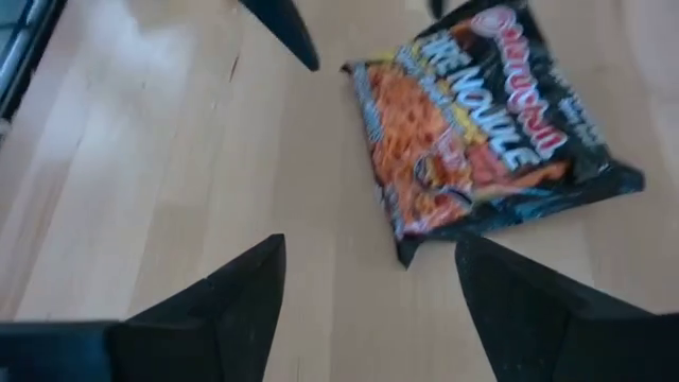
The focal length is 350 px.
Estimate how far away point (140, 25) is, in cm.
33.6
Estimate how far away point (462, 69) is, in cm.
19.5
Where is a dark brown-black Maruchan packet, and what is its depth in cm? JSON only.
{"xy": [491, 158], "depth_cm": 17.7}
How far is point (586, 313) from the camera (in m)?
0.057
